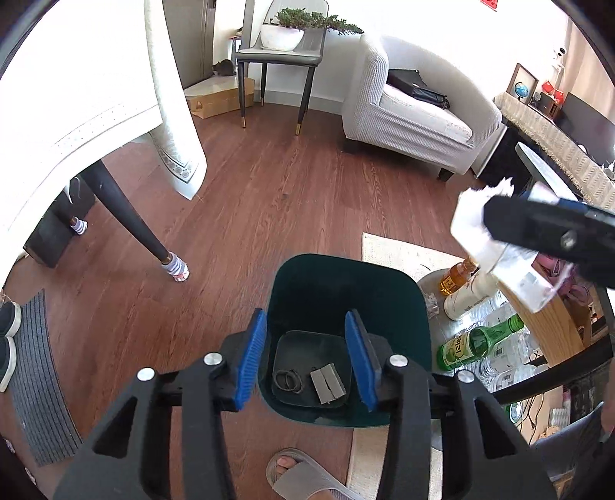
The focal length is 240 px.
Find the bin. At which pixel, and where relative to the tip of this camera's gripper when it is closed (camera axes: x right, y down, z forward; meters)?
[346, 292], offset (0.070, 0.031, 0.270)

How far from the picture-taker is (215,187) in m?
0.80

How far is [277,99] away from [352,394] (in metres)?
1.67

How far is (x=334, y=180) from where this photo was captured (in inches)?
36.02

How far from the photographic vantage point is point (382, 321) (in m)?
0.41

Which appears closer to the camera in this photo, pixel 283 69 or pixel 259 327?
pixel 259 327

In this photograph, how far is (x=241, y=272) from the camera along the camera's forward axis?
61.5 cm

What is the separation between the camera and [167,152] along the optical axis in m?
0.28

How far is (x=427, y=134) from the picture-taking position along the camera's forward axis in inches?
32.91

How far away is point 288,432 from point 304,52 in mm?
1481

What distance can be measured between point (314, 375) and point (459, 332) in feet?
1.14

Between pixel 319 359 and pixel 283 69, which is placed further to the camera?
pixel 283 69

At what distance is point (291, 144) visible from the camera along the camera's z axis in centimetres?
105.0

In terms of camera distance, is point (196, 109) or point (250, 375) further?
point (196, 109)

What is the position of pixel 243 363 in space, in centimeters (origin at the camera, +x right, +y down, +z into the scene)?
(-2.3, 4.0, 7.8)

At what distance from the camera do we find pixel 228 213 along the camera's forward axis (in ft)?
2.40

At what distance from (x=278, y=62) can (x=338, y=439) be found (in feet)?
4.48

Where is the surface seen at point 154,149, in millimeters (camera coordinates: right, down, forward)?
(-241, -168, 292)
